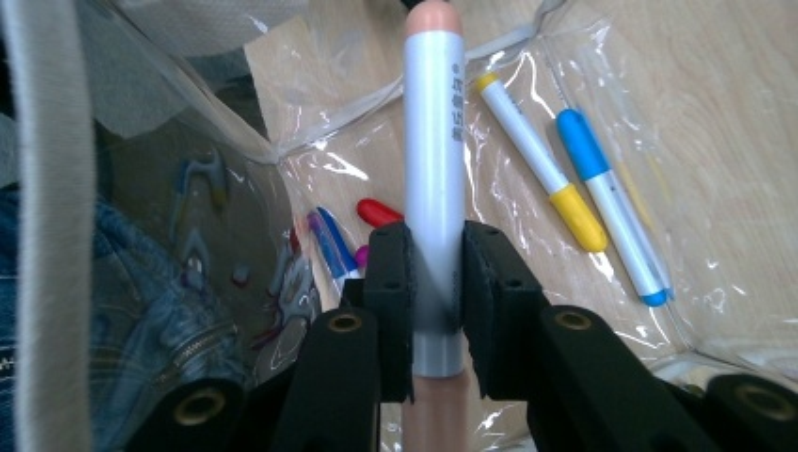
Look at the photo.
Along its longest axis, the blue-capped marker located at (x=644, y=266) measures 5 inches.
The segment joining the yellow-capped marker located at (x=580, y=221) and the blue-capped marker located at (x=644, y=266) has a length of 2 inches.
